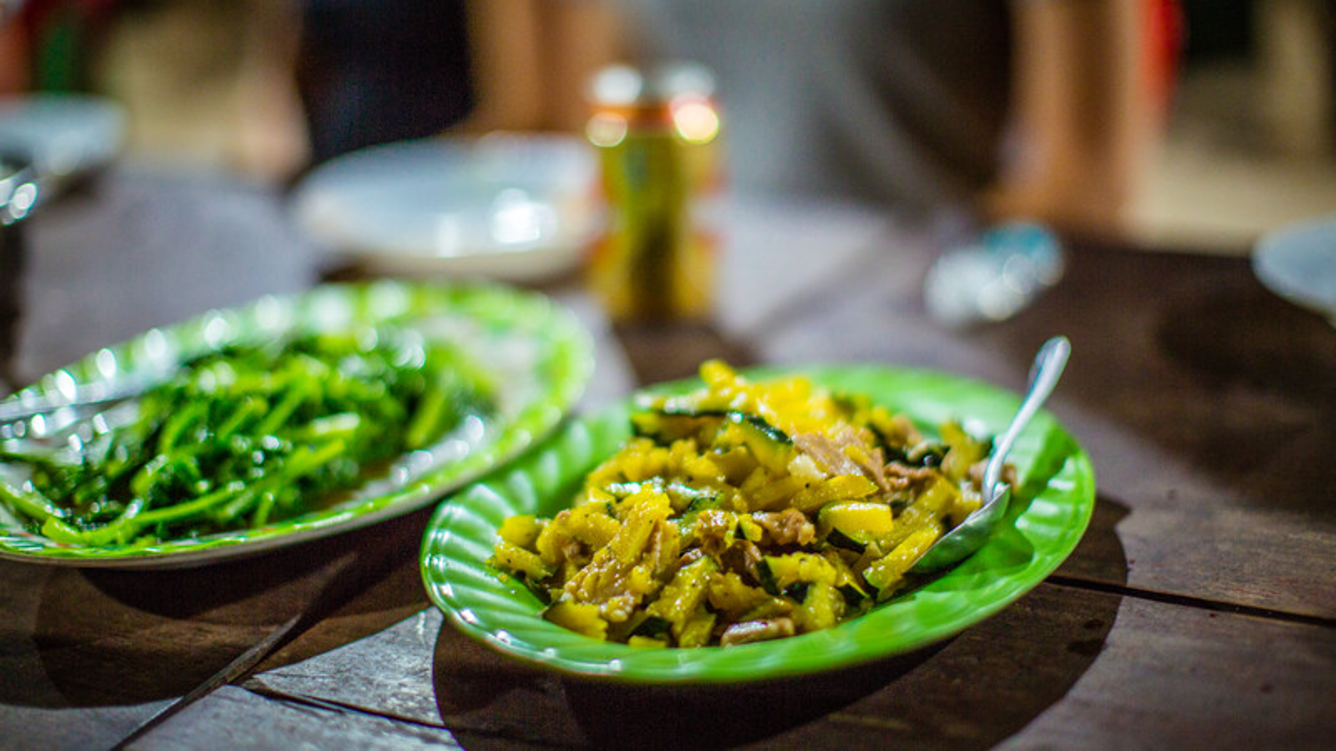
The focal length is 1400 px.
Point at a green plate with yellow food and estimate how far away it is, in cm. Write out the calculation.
Pixel: (752, 528)
Opposite edges: (426, 578), (1093, 478)
Size in pixels = √((1093 - 426)² + (578 - 478)²) = 674 px
True size ≈ 22.8 cm
Distance from the camera = focal length × true size / size in pixels = 1400 × 22.8 / 674 = 47.4 cm
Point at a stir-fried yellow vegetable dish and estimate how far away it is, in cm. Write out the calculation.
Pixel: (745, 514)
Opposite edges: (498, 568), (986, 454)
Size in pixels = √((986 - 498)² + (568 - 454)²) = 501 px
True size ≈ 17.0 cm
Distance from the camera = focal length × true size / size in pixels = 1400 × 17.0 / 501 = 47.5 cm
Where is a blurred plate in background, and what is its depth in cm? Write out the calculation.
Pixel: (458, 207)
Opposite edges: (294, 211), (595, 204)
Size in pixels = √((595 - 294)² + (211 - 204)²) = 301 px
True size ≈ 20.2 cm
Distance from the camera = focal length × true size / size in pixels = 1400 × 20.2 / 301 = 94.0 cm
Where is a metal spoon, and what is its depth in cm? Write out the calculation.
Pixel: (997, 461)
Opposite edges: (939, 569), (1066, 337)
Size in pixels = √((1066 - 939)² + (569 - 337)²) = 264 px
True size ≈ 8.8 cm
Distance from the camera = focal length × true size / size in pixels = 1400 × 8.8 / 264 = 46.7 cm
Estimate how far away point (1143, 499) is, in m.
0.547
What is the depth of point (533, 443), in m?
0.572
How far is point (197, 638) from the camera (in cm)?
49.6
